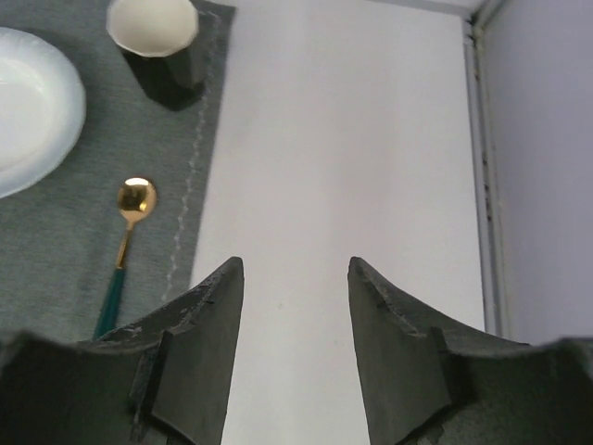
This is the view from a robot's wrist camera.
Of the surface at (x=41, y=118) and the surface at (x=348, y=80), the more distant from the viewpoint is the surface at (x=348, y=80).
The surface at (x=41, y=118) and the surface at (x=544, y=234) are 23.2 in apart.
The surface at (x=544, y=234) lies at roughly 16.2 in from the camera.
